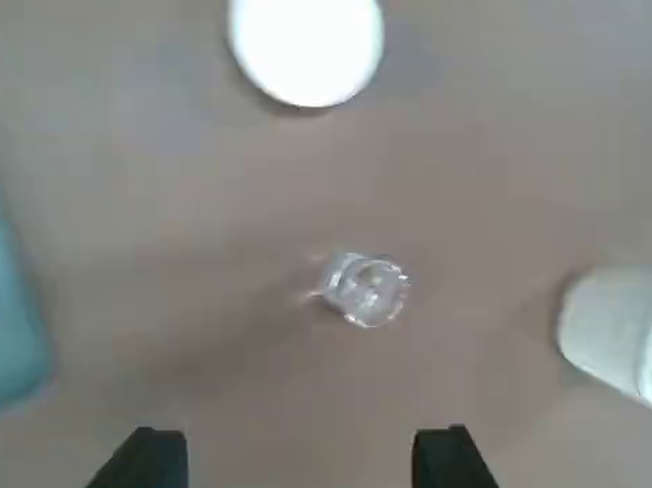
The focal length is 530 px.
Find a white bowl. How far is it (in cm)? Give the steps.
Location: (307, 29)
Edge pixels: (229, 27), (383, 27)
Span in pixels = 383 - 229 = 154 px
True span ~ 12.9 cm
Distance = focal length * true span / span in pixels = 530 * 12.9 / 154 = 44.4 cm
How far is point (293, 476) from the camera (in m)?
0.543
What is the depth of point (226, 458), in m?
0.514
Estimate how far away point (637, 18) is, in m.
0.589
